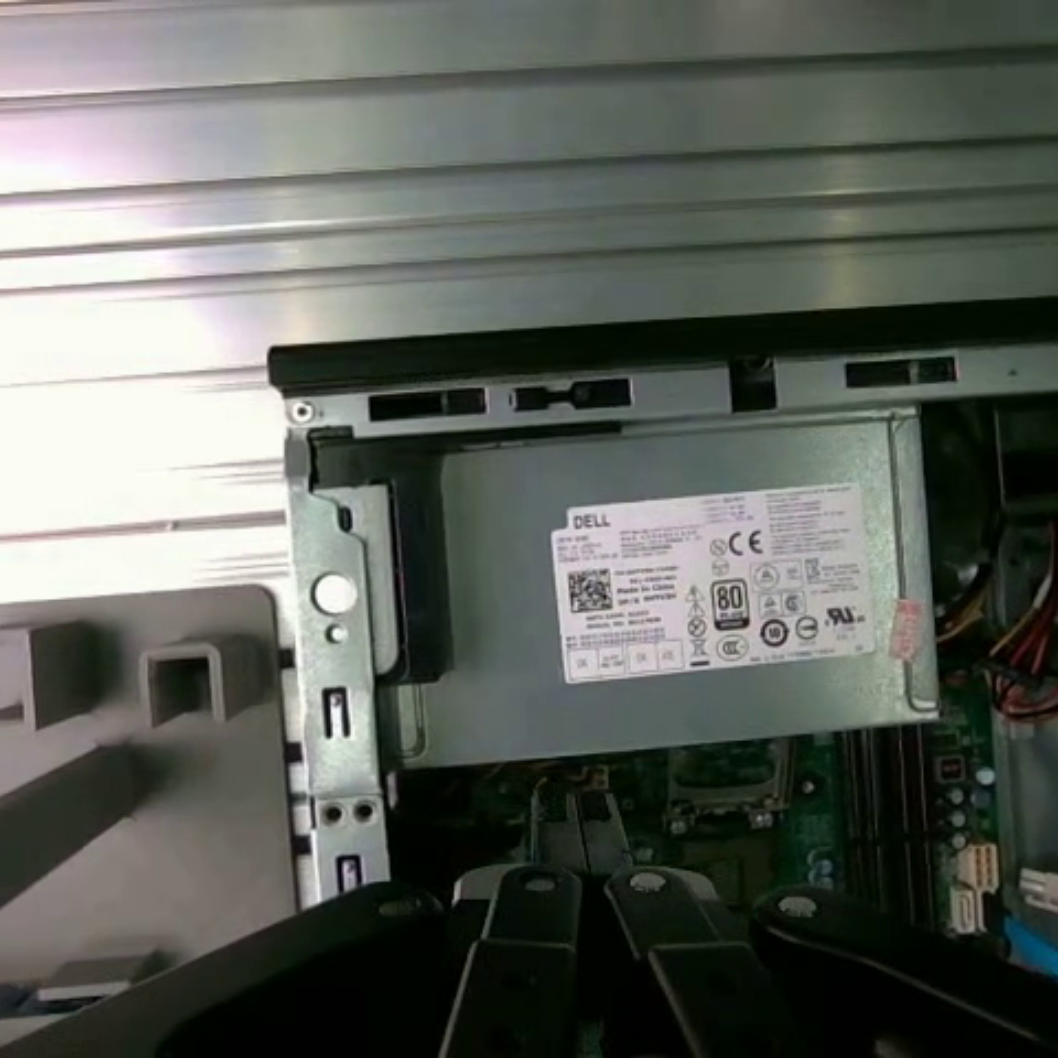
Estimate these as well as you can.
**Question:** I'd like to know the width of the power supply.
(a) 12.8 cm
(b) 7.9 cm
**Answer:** b

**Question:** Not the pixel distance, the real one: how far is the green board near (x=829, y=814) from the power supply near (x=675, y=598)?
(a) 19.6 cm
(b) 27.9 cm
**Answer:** a

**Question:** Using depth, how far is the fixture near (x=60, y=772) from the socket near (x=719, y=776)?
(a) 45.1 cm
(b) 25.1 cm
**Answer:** b

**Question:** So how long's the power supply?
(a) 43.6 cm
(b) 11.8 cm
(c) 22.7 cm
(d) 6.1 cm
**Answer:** b

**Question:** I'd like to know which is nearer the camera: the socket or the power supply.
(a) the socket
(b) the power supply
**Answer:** b

